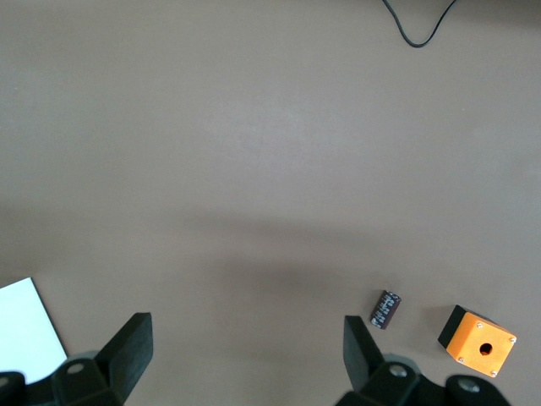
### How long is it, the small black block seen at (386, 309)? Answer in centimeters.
around 6.6 centimeters

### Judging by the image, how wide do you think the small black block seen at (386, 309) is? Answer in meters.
Approximately 0.033 meters.

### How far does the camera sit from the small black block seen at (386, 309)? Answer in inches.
I'd say 22.0 inches.

